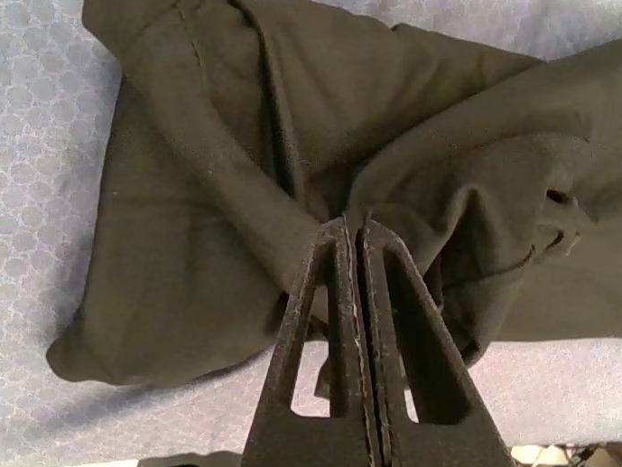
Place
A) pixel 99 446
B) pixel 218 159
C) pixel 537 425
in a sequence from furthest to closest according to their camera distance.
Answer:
pixel 537 425
pixel 99 446
pixel 218 159

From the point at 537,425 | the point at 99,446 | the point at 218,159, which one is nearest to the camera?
the point at 218,159

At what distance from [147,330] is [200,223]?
0.142 feet

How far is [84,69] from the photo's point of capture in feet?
0.63

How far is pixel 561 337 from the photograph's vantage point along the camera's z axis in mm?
345

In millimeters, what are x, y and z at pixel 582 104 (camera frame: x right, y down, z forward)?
(124, -59, 273)

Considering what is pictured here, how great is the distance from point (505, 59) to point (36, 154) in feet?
0.64

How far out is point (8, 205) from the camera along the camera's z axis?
0.19 m

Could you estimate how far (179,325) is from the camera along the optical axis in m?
0.21

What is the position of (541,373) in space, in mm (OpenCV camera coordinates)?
(149, 91, 379)

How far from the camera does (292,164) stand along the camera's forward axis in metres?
0.20

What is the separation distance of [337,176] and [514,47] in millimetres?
130

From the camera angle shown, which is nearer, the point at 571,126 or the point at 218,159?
the point at 218,159

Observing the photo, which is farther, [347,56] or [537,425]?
[537,425]

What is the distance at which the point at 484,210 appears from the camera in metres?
0.21

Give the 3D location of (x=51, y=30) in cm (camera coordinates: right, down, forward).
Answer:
(-8.2, -6.4, 18.4)

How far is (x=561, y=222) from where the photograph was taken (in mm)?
239

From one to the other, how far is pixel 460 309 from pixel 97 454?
181 mm

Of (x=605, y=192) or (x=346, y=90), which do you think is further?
(x=605, y=192)

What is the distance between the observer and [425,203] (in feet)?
0.70

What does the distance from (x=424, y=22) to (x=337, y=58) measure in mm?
70

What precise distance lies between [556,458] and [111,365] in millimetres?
1262

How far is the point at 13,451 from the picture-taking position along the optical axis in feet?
0.75
